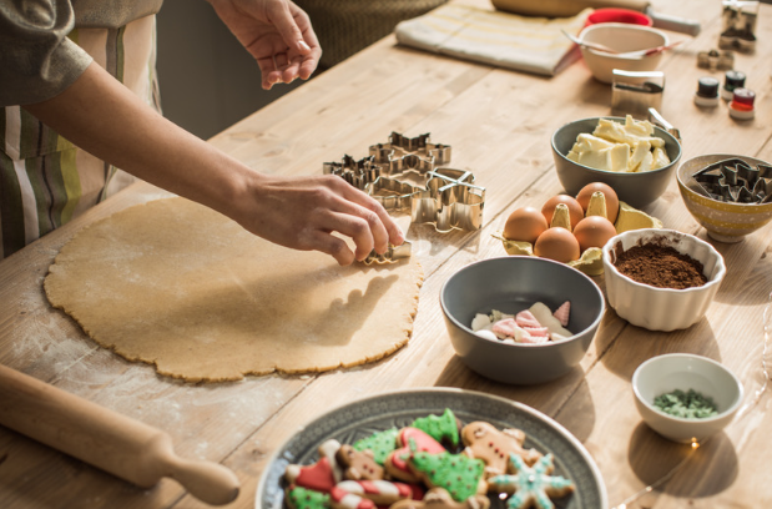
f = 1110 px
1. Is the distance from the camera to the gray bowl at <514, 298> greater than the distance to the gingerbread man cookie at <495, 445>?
yes
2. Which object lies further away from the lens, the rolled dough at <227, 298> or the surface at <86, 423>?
the rolled dough at <227, 298>
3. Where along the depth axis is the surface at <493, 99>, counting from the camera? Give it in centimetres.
145.3 centimetres
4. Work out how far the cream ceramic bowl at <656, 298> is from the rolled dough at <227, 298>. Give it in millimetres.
398 millimetres
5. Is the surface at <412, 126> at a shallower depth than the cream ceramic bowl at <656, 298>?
no
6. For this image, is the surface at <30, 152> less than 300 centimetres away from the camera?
yes
